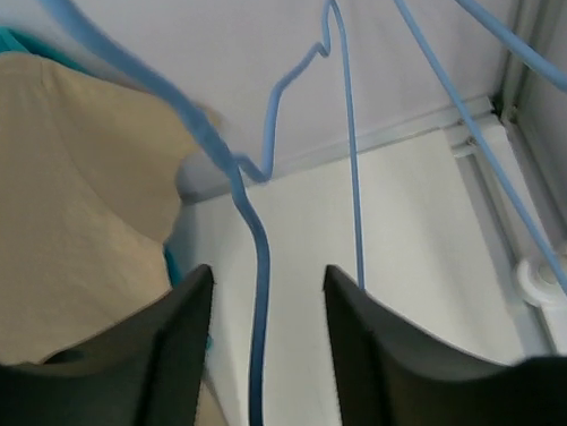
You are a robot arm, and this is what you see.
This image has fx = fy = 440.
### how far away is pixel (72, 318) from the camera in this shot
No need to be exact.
35 cm

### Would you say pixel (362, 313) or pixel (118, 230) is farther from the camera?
pixel (118, 230)

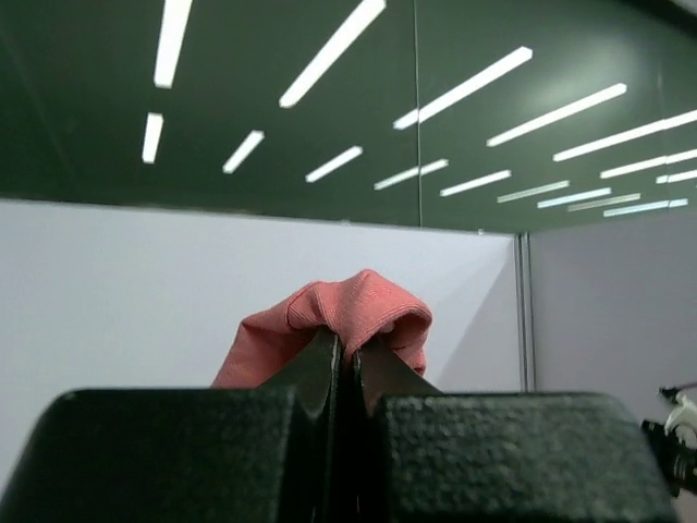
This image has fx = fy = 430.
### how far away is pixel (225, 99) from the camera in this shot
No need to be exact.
76 cm

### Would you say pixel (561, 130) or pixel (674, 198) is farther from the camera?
pixel (674, 198)

